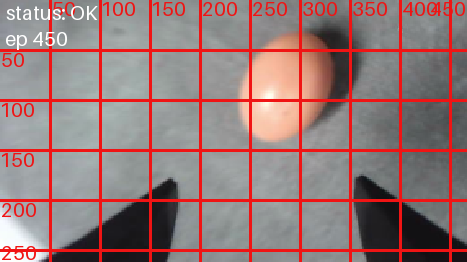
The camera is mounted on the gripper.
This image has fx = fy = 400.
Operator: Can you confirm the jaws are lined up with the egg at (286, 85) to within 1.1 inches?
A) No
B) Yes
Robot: B
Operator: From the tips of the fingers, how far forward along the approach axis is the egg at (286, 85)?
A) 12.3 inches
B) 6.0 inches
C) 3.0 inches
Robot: C
